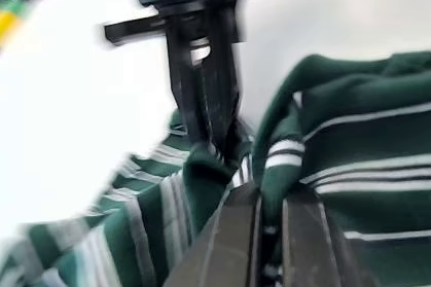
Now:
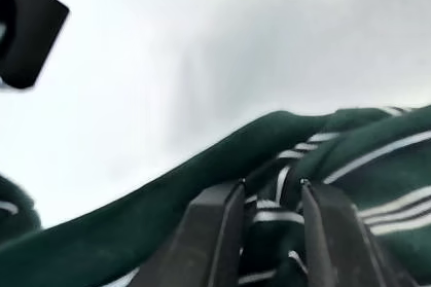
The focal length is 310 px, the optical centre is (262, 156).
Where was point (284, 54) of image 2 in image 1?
[306, 35]
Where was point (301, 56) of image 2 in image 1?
[318, 38]
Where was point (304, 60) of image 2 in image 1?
[319, 40]
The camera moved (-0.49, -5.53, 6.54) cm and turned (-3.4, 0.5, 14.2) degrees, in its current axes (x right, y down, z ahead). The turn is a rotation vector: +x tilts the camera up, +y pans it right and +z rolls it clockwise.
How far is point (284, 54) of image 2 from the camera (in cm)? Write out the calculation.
Same point in image 1: (306, 35)
Lens distortion: small
Without the rotation = (306, 35) rotated by (3.4, -0.5, -14.2) degrees = (270, 7)
Shift in y = 7 - 54 = -47 px
Pixels from centre = 7 - 156 = -149 px
Depth = (focal length * move down - pixels from centre * move ahead) / shift = (310 * (-5.53) - (-149) * 6.54) / (-47) = (-1714.3 - (-974.46)) / (-47) = -739.84 / (-47) = 15.7 cm
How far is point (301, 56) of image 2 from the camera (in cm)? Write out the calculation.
Same point in image 1: (318, 38)
Lens distortion: small
Without the rotation = (318, 38) rotated by (3.4, -0.5, -14.2) degrees = (283, 7)
Shift in y = 7 - 56 = -49 px
Pixels from centre = 7 - 156 = -149 px
Depth = (focal length * move down - pixels from centre * move ahead) / shift = (310 * (-5.53) - (-149) * 6.54) / (-49) = (-1714.3 - (-974.46)) / (-49) = -739.84 / (-49) = 15.1 cm
